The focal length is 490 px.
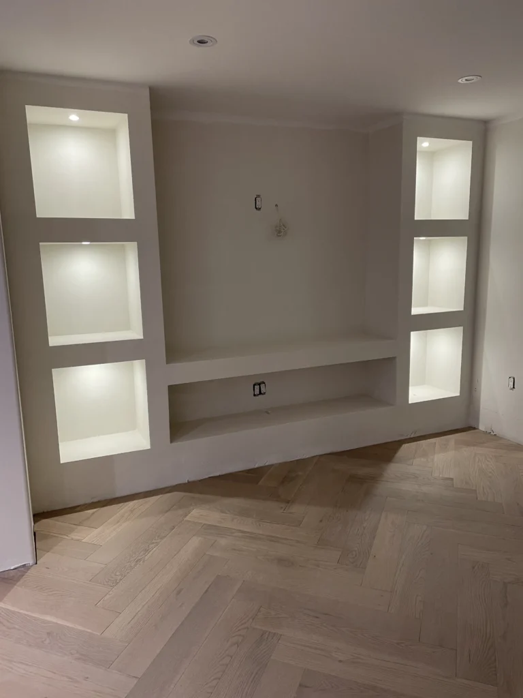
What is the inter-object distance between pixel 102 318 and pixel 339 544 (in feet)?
6.62

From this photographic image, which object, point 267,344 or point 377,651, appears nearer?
point 377,651

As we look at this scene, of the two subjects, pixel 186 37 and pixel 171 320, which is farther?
pixel 171 320

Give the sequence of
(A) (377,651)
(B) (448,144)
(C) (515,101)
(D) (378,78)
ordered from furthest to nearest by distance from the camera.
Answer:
(B) (448,144)
(C) (515,101)
(D) (378,78)
(A) (377,651)

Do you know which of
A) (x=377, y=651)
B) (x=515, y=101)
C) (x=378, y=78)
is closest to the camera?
(x=377, y=651)

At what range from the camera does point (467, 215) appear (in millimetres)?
3910

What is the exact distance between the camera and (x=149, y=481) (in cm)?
317

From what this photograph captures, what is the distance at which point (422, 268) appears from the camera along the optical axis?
428 cm

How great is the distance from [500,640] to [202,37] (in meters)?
2.76

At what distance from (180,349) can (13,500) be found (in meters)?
1.54

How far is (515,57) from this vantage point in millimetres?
2459

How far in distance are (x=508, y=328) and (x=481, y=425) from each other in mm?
853

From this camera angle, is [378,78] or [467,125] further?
[467,125]

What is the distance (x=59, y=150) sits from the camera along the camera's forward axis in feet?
9.87

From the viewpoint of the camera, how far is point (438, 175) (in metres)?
4.16

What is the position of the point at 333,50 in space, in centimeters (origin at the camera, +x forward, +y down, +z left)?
(233, -141, -34)

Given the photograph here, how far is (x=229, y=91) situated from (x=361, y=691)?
9.89 feet

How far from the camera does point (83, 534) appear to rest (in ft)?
8.80

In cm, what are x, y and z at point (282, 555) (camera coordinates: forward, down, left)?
(246, 103, -10)

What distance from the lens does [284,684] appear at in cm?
174

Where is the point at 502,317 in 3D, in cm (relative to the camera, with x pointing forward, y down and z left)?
(385, -25, -188)

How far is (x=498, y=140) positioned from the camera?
12.2 feet

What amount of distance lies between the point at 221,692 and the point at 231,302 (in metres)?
2.50
